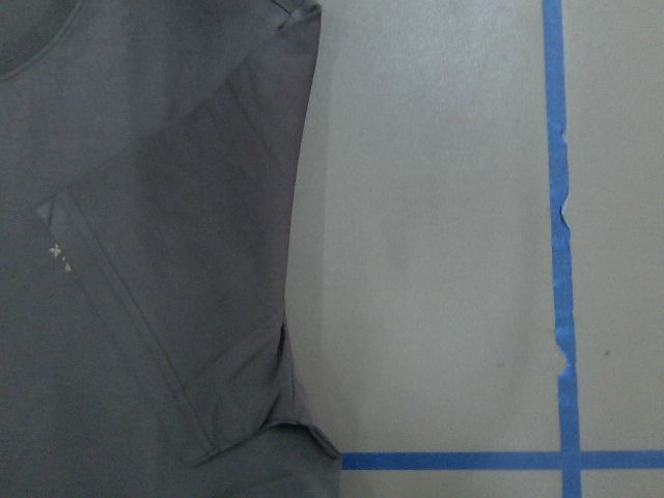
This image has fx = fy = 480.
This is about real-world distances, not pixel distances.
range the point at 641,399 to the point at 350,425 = 15.4 centimeters
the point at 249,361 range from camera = 26.1 centimeters
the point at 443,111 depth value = 26.3 centimeters
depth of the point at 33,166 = 28.2 centimeters
